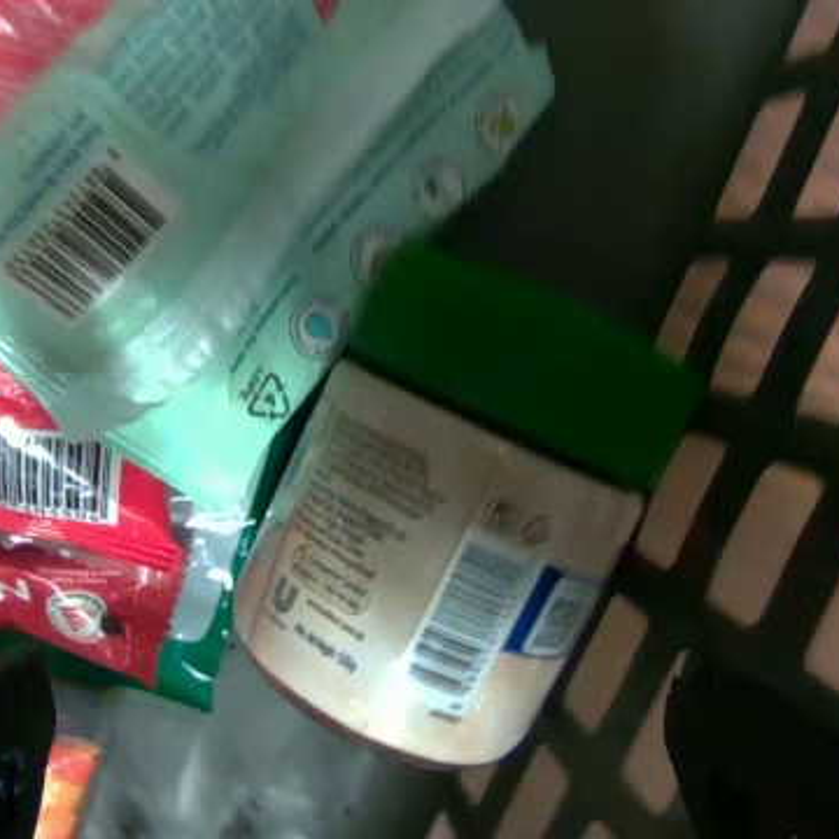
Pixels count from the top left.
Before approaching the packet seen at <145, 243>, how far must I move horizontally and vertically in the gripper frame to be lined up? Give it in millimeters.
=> Left by 36 mm, up by 41 mm
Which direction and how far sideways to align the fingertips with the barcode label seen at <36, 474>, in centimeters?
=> Left by 6.3 cm
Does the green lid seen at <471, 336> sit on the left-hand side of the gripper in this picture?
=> Nope
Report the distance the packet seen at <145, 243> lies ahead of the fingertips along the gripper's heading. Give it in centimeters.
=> 6.3 cm
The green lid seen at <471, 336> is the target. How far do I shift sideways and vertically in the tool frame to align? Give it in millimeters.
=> Right by 21 mm, up by 28 mm
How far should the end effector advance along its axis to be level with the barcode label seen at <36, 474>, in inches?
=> 2.4 in
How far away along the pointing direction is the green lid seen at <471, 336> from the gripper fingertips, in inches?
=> 2.1 in
